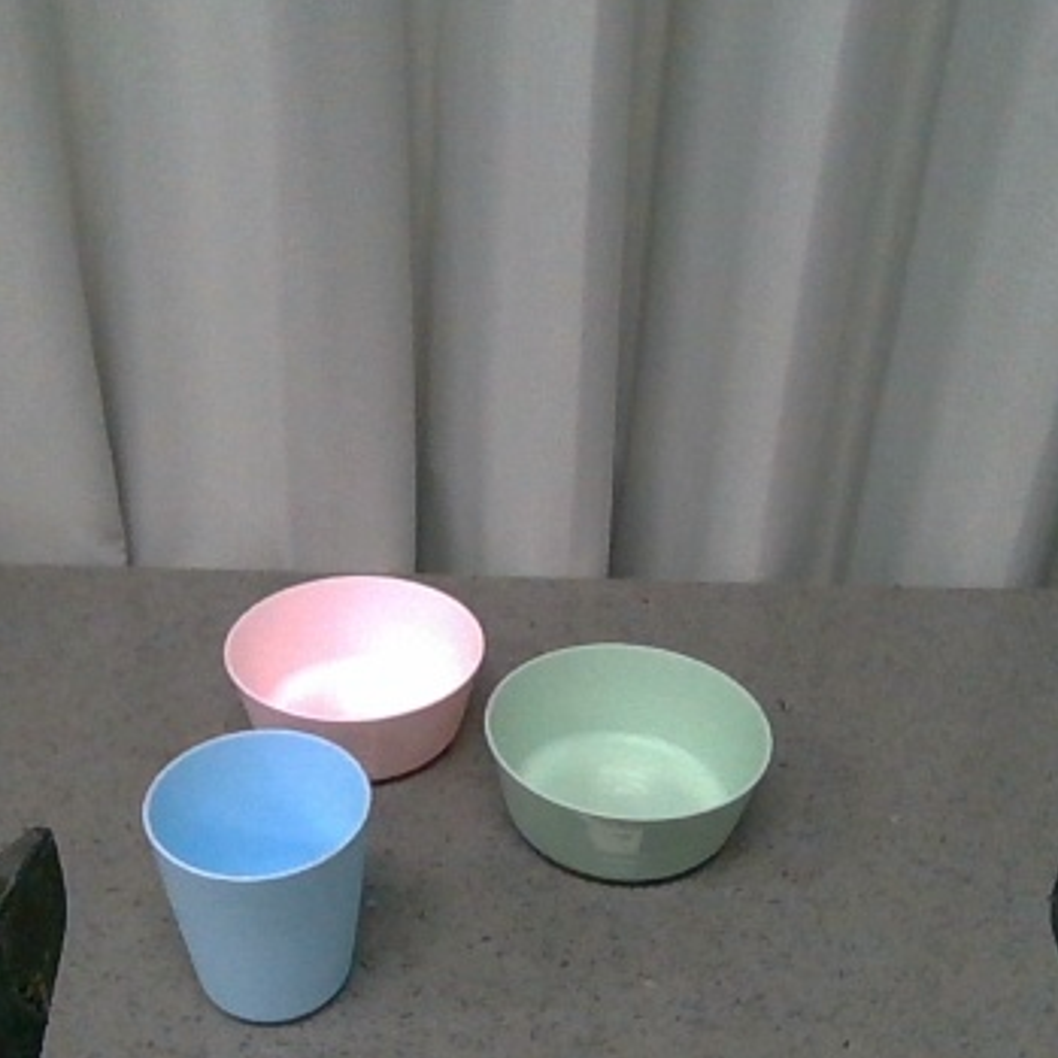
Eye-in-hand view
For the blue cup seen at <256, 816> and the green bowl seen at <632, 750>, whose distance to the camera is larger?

the green bowl

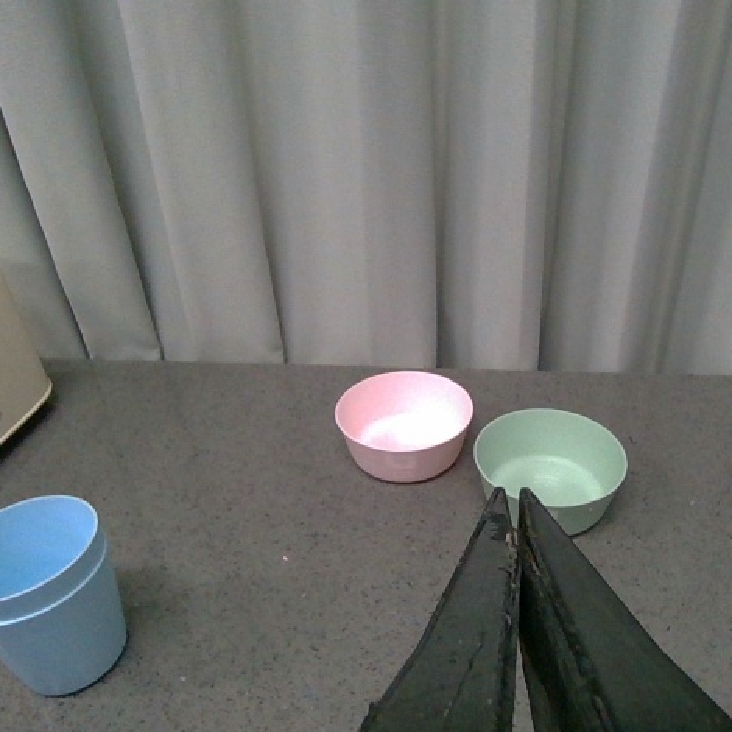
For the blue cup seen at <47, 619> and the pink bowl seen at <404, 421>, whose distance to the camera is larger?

the pink bowl

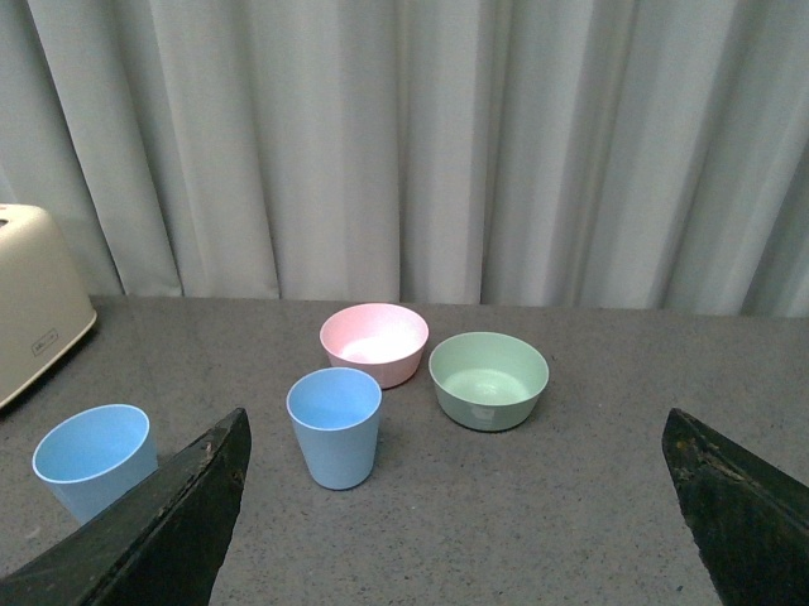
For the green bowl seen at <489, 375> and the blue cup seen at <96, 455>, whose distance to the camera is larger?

the green bowl

